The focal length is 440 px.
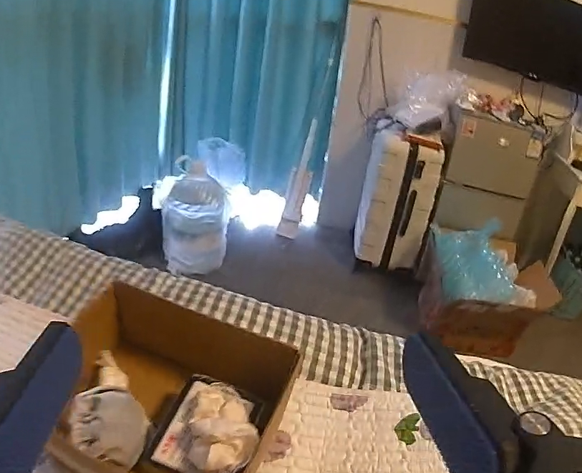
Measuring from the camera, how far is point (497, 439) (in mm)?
72

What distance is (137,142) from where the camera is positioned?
206.1cm

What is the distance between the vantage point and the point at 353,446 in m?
0.459

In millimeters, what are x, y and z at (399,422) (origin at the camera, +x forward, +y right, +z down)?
(483, 132, 221)

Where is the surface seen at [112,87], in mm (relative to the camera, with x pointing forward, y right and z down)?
(1722, -768, -642)

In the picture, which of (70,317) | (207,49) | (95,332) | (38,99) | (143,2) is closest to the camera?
(95,332)

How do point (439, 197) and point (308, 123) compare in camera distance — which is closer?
point (439, 197)

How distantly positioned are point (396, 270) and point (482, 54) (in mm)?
1060

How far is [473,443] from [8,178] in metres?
1.558

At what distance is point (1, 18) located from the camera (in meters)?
1.009

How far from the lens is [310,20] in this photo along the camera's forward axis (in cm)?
197.0

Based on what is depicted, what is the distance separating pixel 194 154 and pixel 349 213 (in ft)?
2.897

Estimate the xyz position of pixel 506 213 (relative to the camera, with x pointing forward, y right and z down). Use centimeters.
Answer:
(173.9, 93.0, -8.4)

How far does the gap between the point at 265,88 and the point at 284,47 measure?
0.229 metres

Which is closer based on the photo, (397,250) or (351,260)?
(397,250)

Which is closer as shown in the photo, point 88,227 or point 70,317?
point 70,317

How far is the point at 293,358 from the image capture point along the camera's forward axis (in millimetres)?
435

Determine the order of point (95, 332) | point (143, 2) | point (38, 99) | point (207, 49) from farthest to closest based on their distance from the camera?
point (207, 49) > point (143, 2) > point (38, 99) > point (95, 332)

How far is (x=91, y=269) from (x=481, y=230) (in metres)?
1.296

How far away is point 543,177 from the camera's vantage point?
5.987ft

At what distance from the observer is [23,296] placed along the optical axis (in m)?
0.547

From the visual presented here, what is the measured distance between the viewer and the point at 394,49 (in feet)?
6.189

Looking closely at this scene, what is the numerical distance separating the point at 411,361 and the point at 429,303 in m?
1.614
